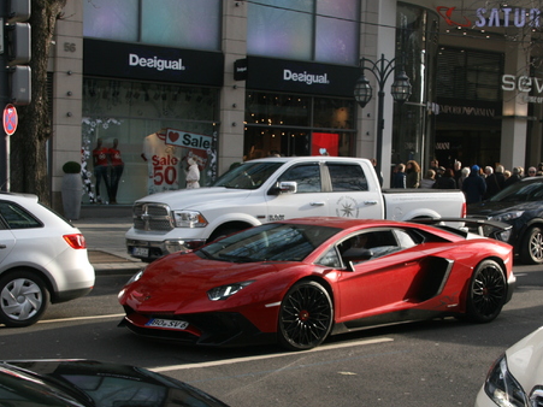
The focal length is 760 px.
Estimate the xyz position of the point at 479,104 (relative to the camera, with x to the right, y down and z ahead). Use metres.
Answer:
(9.00, -4.30, 32.42)

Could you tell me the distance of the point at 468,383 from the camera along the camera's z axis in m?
6.29

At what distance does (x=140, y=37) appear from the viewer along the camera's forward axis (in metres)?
21.2

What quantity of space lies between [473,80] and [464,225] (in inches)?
860

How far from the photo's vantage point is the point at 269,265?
7.21m

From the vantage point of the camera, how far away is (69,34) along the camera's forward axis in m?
19.9

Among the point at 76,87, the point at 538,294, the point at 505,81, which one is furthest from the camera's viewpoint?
the point at 505,81

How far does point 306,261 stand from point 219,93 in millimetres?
15747

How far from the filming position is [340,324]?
7494mm

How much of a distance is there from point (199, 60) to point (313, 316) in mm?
15548

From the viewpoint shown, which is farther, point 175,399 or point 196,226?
point 196,226

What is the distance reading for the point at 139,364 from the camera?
672cm

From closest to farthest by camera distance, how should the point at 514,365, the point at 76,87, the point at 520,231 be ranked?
the point at 514,365 < the point at 520,231 < the point at 76,87

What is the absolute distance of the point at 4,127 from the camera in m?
11.2

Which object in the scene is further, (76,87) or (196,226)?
(76,87)

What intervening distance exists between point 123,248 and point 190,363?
28.7ft

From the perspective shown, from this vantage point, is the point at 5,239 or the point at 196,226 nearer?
the point at 5,239

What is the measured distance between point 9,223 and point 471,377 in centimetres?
516

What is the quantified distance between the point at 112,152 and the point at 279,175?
32.2ft

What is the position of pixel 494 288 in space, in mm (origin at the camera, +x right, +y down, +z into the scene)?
(2615, 996, 8745)

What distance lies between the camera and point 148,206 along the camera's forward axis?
12.0m

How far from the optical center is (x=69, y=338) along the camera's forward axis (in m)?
7.78

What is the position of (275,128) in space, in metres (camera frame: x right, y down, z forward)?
(0.12, -2.33, 23.53)
